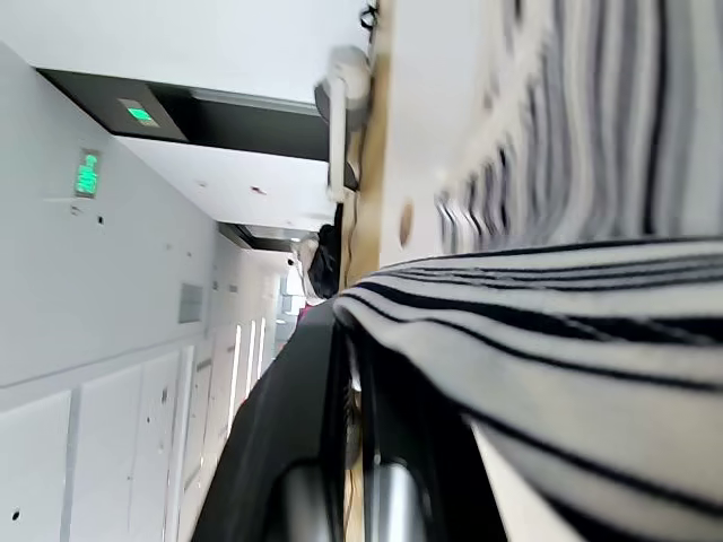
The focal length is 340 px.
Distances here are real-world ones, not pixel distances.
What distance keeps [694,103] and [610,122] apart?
2.4cm

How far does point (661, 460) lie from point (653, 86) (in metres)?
0.095

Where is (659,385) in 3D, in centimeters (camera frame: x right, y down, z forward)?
(5.5, 1.8, 6.3)

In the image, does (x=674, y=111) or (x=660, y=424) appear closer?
(x=660, y=424)

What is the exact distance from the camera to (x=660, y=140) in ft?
0.292

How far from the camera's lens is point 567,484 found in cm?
6.4

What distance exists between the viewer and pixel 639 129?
0.311ft

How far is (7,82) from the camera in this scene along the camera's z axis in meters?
1.651

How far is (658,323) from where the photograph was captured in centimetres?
7.0

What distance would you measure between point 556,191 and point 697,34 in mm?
54

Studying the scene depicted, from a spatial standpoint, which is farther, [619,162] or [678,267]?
[619,162]

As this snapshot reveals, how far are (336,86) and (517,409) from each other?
25.17 inches

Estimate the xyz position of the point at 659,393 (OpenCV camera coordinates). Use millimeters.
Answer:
(55, 19, 63)

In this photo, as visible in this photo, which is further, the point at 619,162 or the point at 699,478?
the point at 619,162

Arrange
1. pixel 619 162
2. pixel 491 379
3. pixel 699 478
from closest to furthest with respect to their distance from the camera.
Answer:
pixel 699 478
pixel 491 379
pixel 619 162

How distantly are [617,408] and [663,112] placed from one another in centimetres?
7.9

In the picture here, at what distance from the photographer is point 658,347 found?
0.066 meters

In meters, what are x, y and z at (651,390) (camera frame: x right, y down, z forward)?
(0.054, 0.019, 0.064)

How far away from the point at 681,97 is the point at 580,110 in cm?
3.5

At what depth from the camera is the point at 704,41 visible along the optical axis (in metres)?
0.078

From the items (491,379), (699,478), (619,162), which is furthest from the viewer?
(619,162)

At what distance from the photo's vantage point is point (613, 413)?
6.5 cm

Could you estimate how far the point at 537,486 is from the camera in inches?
2.65
